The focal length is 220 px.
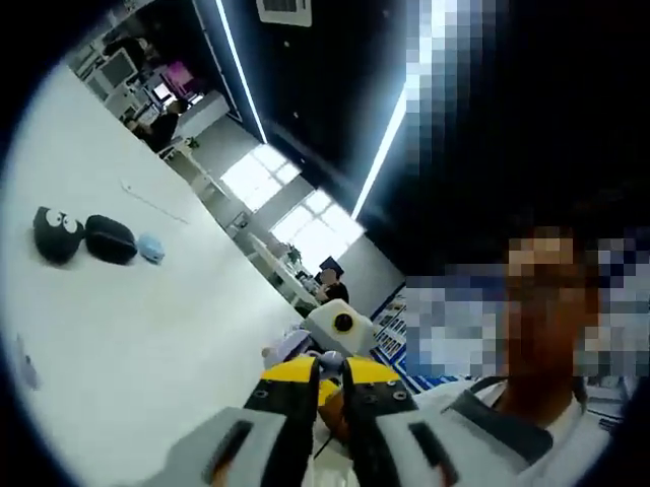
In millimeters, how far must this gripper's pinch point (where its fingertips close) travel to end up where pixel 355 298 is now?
4703

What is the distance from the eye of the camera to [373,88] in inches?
69.62

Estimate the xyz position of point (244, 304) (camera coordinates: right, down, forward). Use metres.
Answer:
(-0.197, 0.108, 0.461)

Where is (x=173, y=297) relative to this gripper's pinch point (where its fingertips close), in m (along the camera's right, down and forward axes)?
(-0.214, 0.004, 0.111)

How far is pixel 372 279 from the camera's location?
4.826 m

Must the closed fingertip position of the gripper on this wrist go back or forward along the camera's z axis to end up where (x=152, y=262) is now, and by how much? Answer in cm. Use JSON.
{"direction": "forward", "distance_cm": 11.8}

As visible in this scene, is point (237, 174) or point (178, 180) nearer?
point (178, 180)

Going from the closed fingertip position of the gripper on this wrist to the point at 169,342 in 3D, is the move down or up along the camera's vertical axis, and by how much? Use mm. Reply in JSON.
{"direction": "down", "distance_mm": 39}

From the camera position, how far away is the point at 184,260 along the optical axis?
1.152 feet

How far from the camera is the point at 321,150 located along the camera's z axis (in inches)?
141.53

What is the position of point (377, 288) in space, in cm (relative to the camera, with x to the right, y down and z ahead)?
(109.9, 70.0, 480.5)

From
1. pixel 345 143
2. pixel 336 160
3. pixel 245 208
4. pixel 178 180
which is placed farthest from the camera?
pixel 245 208

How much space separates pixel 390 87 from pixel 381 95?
0.185 m

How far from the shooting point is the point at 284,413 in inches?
2.37

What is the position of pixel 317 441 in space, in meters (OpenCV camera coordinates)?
(-0.017, 0.254, 0.215)

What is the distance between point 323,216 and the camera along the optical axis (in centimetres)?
488.4

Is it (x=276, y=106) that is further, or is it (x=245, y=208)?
(x=245, y=208)

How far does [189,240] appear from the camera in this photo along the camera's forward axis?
44.8 cm

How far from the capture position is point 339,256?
15.815 ft

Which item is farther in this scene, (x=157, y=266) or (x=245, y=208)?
(x=245, y=208)

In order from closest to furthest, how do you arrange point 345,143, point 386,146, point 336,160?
point 386,146, point 345,143, point 336,160

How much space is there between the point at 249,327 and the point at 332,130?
3.289 meters

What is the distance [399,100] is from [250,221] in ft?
12.998

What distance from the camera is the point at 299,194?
487.0 centimetres

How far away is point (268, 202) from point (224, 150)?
201.9 centimetres

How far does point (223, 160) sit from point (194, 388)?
576.7 centimetres

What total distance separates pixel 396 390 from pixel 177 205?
72.9cm
